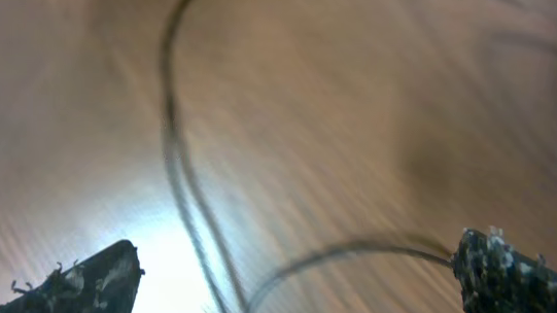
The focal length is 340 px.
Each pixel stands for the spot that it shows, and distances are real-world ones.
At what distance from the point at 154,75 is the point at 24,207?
6.65 inches

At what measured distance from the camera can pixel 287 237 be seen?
0.270m

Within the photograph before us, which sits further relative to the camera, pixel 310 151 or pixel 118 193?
pixel 118 193

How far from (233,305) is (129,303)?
19.2cm

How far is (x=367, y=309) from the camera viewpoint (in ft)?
0.838

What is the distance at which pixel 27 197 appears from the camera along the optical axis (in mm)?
308

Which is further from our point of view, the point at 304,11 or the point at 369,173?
the point at 304,11

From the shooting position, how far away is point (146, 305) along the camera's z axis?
0.925ft

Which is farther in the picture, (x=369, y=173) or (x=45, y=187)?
(x=45, y=187)

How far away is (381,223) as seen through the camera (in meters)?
0.260

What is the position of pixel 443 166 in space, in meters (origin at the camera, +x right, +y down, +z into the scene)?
(0.129, 0.008, 0.257)

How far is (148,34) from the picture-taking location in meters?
0.305

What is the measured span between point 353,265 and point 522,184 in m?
0.142

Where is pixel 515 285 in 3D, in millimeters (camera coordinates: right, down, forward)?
(52, 28, 72)

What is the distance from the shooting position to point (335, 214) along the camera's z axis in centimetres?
26.6

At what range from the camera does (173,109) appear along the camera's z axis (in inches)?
11.59

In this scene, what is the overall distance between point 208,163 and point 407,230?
0.169 metres

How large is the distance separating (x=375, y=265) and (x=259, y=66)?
187 mm

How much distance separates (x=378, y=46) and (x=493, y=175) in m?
0.136

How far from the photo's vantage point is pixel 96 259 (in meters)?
0.081

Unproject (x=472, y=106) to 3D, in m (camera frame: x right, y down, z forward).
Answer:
(0.153, -0.039, 0.258)
